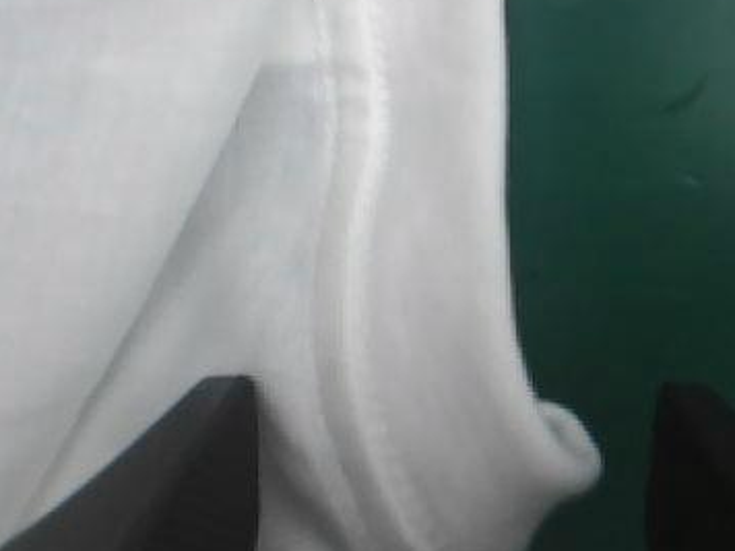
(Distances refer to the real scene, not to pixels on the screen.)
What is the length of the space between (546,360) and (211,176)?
5.1 cm

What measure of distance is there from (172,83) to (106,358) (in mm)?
38

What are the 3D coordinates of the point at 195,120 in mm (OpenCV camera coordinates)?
(-22, -20, 129)

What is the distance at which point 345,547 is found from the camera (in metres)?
0.137

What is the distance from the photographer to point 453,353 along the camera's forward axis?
0.129m

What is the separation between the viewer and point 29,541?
87 millimetres

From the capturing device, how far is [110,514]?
9.1 cm

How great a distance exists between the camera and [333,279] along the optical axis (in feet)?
0.422

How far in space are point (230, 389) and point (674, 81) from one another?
0.218 feet

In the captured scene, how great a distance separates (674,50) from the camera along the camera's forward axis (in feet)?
0.410

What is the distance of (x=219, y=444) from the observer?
10.6cm

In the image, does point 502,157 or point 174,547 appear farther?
point 502,157

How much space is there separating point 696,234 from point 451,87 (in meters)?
0.038

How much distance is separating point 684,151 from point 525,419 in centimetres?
4.0

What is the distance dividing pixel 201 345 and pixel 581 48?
62 millimetres

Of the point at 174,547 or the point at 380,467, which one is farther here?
the point at 380,467

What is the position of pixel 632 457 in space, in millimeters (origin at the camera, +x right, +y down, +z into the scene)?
(37, 25, 142)

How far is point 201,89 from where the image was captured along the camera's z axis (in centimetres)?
12.8

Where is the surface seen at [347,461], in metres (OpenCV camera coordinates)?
(-0.002, 0.023, 0.131)

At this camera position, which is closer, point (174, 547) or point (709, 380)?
point (174, 547)

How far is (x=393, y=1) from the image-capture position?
0.124m
